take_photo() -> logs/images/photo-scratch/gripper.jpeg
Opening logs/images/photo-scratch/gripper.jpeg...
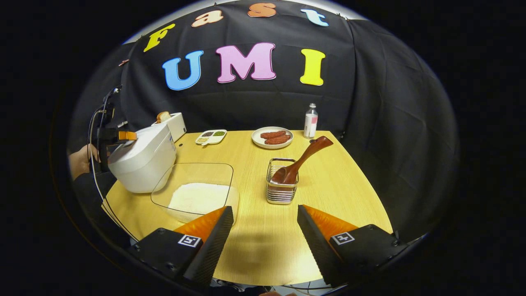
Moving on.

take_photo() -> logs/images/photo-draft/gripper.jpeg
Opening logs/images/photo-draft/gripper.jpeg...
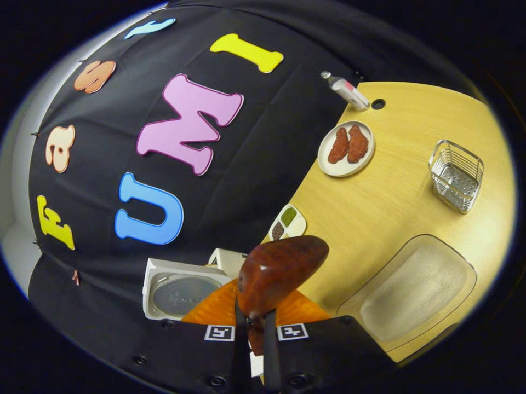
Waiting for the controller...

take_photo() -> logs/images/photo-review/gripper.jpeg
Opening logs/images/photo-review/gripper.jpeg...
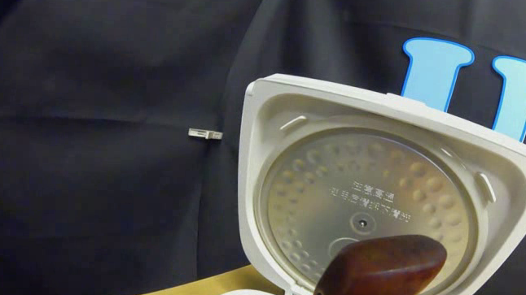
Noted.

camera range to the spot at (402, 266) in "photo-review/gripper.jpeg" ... 5.8 centimetres
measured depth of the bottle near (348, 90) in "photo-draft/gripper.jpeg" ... 39.1 centimetres
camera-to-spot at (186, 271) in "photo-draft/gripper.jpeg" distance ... 30.4 centimetres
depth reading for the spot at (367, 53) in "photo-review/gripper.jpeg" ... 52.1 centimetres
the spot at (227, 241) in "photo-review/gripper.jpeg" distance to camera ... 75.5 centimetres
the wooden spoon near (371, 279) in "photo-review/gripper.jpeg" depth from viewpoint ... 5.7 centimetres
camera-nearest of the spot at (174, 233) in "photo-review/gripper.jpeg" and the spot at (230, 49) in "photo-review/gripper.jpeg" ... the spot at (230, 49) in "photo-review/gripper.jpeg"
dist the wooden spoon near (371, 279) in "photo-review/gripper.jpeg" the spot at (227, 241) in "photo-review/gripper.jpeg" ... 76.7 centimetres
